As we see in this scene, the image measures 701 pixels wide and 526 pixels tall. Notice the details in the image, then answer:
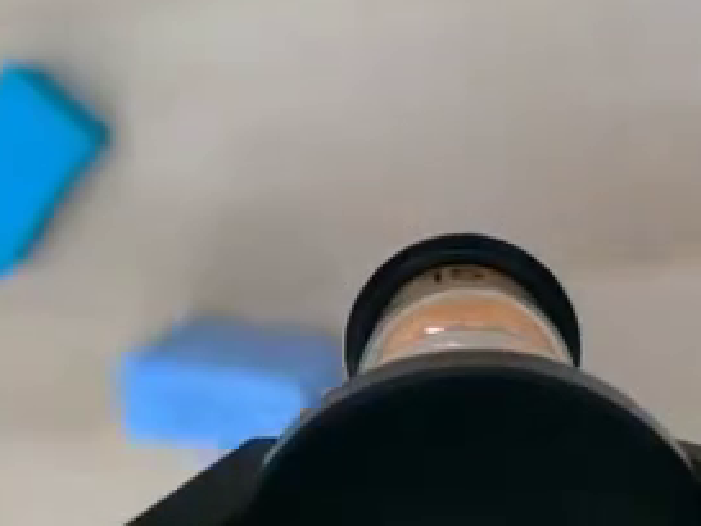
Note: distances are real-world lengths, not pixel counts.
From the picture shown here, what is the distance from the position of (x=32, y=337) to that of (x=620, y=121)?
209mm

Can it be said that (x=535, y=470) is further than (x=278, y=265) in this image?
No

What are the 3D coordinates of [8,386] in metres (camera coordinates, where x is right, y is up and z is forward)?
(-0.124, -0.045, 0.305)

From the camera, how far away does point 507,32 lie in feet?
0.785

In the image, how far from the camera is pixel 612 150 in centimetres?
24.0

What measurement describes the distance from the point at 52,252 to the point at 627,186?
0.188m

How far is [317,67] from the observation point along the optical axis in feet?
0.832

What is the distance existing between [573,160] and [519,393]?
0.184 metres

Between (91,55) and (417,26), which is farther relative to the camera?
(91,55)

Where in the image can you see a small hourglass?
(458, 337)

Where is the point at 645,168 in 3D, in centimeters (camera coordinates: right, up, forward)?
(8.5, 2.7, 23.9)

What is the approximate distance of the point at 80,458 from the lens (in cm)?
30.5

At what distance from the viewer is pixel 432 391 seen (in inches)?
2.79

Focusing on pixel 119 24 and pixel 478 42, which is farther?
pixel 119 24

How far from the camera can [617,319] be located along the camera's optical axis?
250mm

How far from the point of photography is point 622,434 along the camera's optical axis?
70mm

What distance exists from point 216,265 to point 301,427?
20.6cm

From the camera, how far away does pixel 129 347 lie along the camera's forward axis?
290 millimetres
